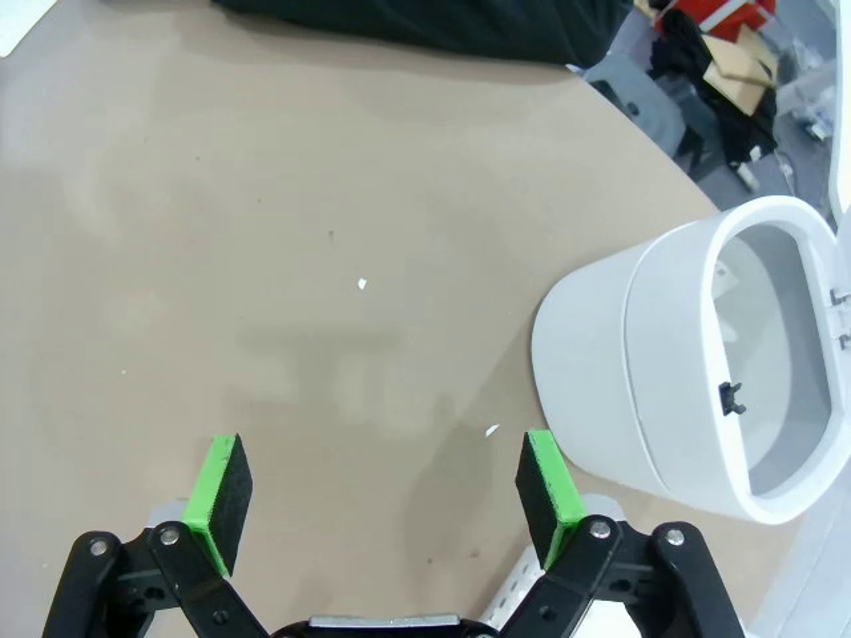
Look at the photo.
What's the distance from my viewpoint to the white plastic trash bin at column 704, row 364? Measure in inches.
5.7

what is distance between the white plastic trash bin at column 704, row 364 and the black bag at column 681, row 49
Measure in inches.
46.9

